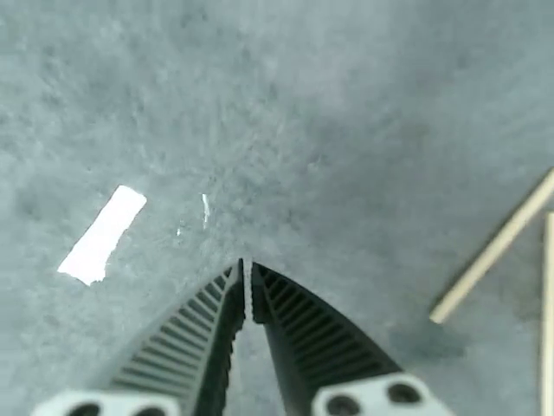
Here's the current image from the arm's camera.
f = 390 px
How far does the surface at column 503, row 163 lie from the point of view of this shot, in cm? 17.9 cm
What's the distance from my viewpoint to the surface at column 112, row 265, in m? 0.172 m
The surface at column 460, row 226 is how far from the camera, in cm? 18.4 cm
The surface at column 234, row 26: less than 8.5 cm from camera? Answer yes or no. no
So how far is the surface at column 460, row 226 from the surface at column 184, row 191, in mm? 127 mm
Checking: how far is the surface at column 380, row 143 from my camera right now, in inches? 6.8 in
